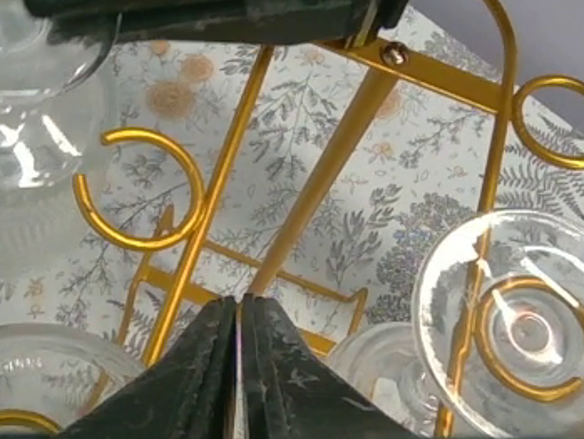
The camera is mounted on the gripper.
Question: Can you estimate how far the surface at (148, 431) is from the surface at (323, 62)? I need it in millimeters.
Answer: 593

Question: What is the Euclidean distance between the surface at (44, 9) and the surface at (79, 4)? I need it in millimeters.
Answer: 8

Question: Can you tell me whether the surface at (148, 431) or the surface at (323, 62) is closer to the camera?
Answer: surface at (148, 431)

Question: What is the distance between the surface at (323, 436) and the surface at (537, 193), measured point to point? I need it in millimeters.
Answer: 598

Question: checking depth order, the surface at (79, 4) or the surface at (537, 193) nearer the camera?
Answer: surface at (79, 4)

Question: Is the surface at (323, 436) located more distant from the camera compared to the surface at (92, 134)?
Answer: no

